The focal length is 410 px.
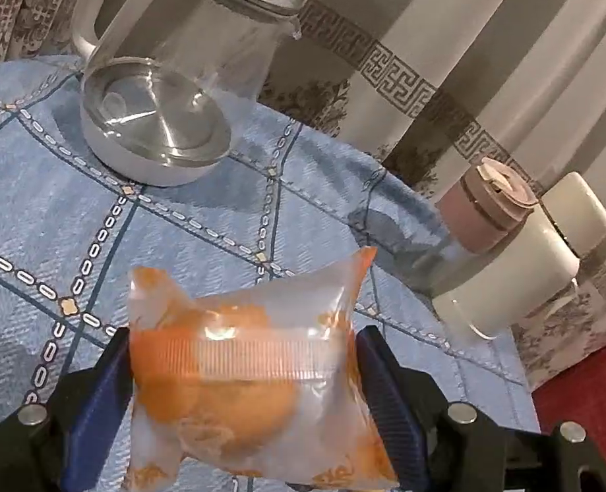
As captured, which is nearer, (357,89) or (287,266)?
(287,266)

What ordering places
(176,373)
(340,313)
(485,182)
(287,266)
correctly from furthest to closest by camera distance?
(485,182), (287,266), (340,313), (176,373)

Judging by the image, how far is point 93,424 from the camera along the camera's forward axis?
0.073 metres

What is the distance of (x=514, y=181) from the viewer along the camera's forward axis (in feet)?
1.365

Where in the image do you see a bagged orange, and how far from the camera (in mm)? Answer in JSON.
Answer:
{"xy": [245, 386], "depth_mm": 90}

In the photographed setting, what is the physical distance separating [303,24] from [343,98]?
0.367 feet

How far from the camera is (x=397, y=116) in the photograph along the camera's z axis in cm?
47.1

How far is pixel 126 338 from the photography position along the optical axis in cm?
9.8

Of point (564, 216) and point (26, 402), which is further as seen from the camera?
point (564, 216)

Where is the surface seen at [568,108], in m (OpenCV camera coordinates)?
(0.415, -0.200, 0.499)

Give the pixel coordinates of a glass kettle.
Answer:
(179,70)

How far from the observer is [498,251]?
0.442 meters

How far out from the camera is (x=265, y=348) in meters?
0.095

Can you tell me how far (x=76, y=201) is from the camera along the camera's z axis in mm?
259

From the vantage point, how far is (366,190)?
0.519 meters

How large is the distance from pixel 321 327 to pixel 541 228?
408 millimetres

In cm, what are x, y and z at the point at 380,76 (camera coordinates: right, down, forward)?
(10.0, -20.7, 46.6)

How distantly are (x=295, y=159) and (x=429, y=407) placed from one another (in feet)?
1.367

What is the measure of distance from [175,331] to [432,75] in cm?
45.1
